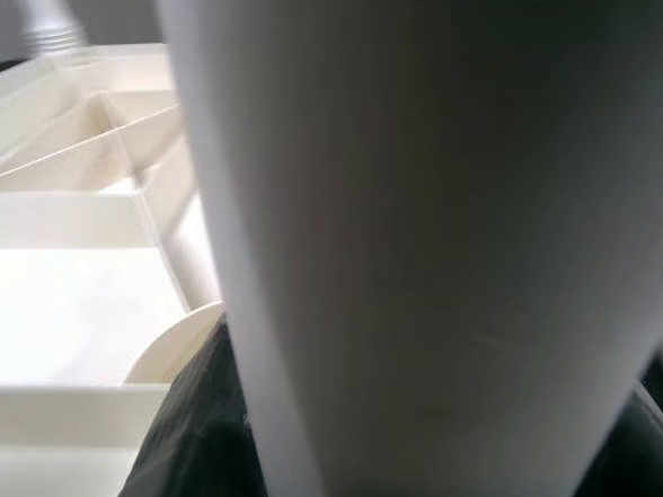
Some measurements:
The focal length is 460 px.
point-to-point distance the surface at (103, 259)–the surface at (264, 446) (cm): 26
the surface at (103, 259) vs the surface at (326, 15) closest: surface at (326, 15)
the surface at (615, 10) distance from viewpoint (cm): 4
est. distance the surface at (326, 15) to the surface at (203, 396) (cm): 5
estimated depth of the surface at (203, 396) (cm): 6
